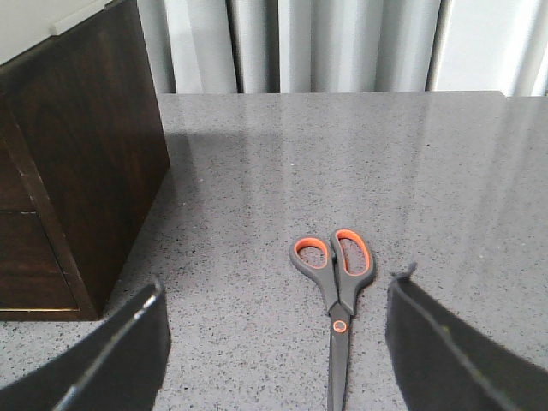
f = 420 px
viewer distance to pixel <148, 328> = 9.2 centimetres
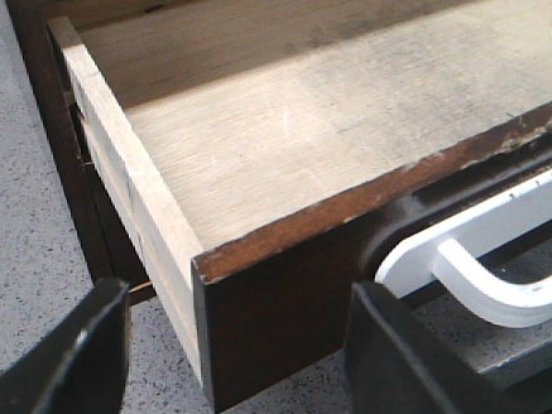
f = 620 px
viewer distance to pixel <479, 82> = 32.6 centimetres
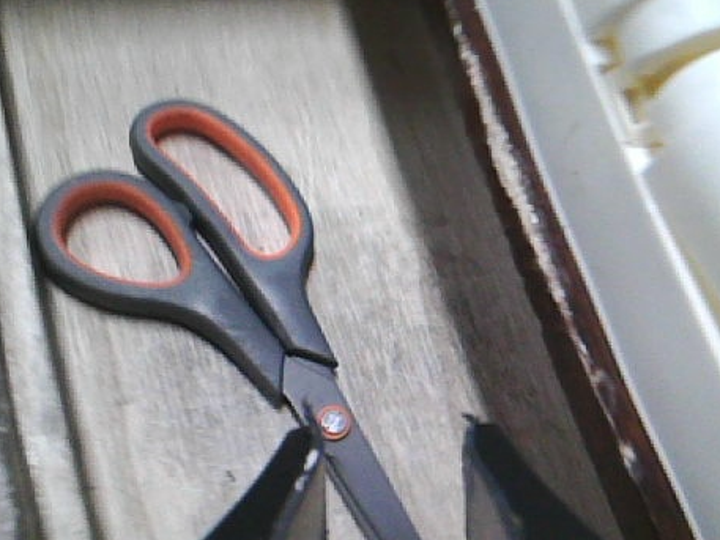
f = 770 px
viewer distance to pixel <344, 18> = 30.5 centimetres
